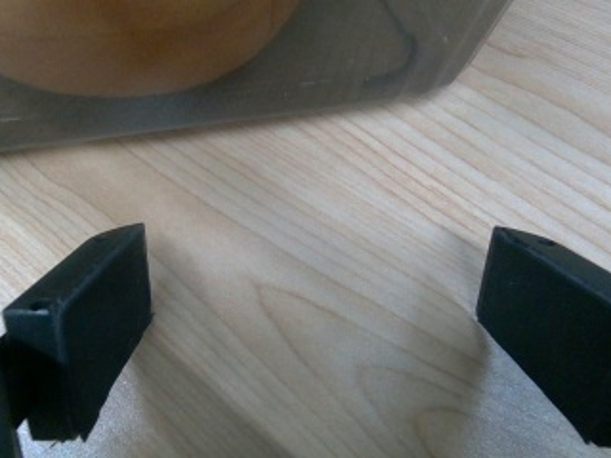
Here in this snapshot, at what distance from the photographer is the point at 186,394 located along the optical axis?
9.1 cm

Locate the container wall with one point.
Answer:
(401, 58)

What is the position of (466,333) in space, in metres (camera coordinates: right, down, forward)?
(0.039, 0.025, 0.104)

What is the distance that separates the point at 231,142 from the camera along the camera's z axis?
0.412 feet

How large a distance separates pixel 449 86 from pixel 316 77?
55 mm

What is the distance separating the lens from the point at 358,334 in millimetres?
101

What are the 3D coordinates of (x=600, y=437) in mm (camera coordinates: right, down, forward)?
(45, 32, 67)

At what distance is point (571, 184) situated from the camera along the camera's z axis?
0.130 m

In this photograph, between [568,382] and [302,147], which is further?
[302,147]

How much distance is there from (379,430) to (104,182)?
0.096m

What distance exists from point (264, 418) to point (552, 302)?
0.200 feet

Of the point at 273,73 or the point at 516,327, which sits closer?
the point at 516,327

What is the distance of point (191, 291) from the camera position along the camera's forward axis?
10.2 centimetres

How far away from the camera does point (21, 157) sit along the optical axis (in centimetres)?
11.6

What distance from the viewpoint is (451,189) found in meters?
0.125

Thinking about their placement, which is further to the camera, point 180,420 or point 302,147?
point 302,147

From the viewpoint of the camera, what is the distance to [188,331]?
0.320ft

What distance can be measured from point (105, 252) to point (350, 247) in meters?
0.063
